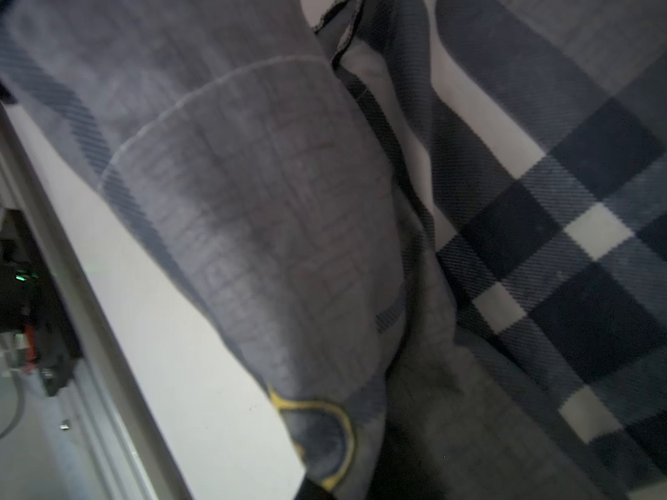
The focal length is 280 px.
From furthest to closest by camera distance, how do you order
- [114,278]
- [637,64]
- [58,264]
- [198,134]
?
[58,264] > [114,278] > [637,64] > [198,134]

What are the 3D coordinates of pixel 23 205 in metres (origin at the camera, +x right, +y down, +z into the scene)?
(-0.335, -0.045, 0.318)

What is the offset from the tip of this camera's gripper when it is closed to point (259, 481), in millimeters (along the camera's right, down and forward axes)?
(-50, 81, 78)

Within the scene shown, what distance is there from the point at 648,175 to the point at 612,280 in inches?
1.32

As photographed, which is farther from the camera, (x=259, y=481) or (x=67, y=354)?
(x=67, y=354)

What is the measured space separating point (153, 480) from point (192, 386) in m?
0.10

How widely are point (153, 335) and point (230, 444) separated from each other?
3.84 inches

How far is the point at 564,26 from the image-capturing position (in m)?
0.09

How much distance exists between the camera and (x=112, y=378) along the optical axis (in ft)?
0.85

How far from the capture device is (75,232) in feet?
0.91

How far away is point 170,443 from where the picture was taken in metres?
0.22

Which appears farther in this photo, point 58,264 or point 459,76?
point 58,264

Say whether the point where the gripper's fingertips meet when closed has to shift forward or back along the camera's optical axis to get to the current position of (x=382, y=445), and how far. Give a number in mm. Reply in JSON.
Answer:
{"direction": "back", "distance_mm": 26}

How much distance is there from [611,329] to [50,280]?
42.2cm

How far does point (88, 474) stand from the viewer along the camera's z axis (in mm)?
278

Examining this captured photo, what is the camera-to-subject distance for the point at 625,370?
92mm

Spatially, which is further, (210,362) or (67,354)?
(67,354)

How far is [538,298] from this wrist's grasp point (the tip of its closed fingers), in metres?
0.08

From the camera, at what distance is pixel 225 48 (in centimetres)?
5.7

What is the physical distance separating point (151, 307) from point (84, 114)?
19.5 centimetres

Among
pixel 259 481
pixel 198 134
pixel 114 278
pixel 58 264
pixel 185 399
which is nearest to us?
pixel 198 134

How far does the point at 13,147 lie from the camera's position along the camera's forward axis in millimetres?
347

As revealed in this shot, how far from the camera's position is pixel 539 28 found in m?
0.10

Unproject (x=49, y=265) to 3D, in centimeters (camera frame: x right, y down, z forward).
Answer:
(-28.5, 1.4, 29.4)

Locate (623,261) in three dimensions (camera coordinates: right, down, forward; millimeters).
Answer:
(98, 3, 91)

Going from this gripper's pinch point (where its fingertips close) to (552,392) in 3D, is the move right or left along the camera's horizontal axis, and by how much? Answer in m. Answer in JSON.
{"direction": "right", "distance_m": 0.079}
